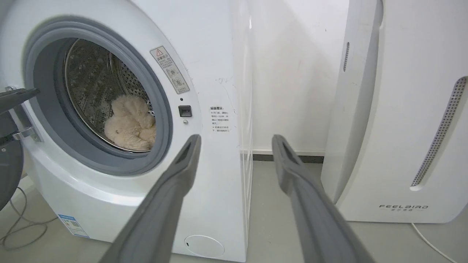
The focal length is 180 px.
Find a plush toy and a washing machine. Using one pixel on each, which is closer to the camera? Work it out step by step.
Plush toy: at (129, 127), depth ≈ 53.3 cm
Washing machine: at (174, 53), depth ≈ 28.3 cm
Depths: 28.3 < 53.3
Closer: washing machine
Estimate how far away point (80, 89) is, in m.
0.48
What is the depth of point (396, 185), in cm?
49.5
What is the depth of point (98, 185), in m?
0.47
